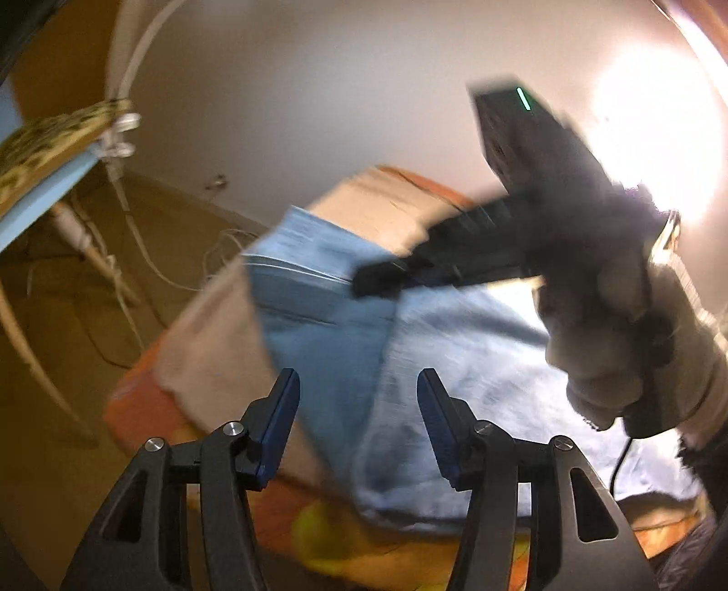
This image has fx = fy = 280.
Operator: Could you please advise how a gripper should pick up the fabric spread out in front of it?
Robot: Gently pinch a loose edge or corner of the fabric and lift it slowly so that it doesn't snag or bunch up.
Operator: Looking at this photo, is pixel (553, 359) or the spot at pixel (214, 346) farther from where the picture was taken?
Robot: the spot at pixel (214, 346)
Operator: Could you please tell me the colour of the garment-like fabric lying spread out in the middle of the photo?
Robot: Light denim blue
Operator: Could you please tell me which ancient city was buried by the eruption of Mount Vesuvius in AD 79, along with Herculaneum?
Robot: The ancient Roman city of Pompeii was buried in that eruption.
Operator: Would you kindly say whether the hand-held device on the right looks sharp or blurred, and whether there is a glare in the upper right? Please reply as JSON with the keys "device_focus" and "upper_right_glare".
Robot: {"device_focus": "blurred", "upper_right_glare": true}
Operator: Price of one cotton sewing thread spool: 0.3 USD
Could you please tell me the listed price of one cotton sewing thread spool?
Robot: One cotton sewing thread spool is listed at 0.3 USD.
